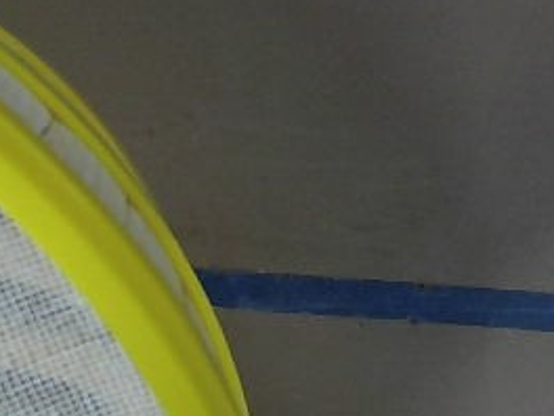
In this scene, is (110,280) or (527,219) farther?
(527,219)

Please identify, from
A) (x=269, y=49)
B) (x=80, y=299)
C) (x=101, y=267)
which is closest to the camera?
(x=101, y=267)

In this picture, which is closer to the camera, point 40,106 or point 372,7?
point 40,106

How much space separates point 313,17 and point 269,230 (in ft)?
0.17

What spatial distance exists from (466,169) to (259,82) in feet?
0.18

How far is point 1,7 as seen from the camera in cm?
23.1

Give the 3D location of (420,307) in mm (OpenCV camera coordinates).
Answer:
(36, 26, 251)

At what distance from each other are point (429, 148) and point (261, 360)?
68mm

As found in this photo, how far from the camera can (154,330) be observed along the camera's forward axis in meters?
0.12

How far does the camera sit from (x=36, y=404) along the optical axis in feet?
0.48

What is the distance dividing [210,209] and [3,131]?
0.13 m

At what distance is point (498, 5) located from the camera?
24.2 cm

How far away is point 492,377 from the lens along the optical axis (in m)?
0.26

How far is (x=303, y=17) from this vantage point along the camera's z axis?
238 mm

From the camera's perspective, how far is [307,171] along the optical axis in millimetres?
243

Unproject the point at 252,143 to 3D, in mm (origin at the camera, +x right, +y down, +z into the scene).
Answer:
(-6, -16, 241)

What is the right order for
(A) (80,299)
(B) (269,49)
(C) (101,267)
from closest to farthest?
(C) (101,267) → (A) (80,299) → (B) (269,49)

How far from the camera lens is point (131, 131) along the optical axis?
0.24 meters

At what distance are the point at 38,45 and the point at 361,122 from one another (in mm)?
80

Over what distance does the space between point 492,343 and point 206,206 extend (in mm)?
82

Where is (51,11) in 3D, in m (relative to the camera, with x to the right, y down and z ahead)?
(-0.053, -0.046, 0.232)

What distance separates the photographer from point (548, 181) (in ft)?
0.82
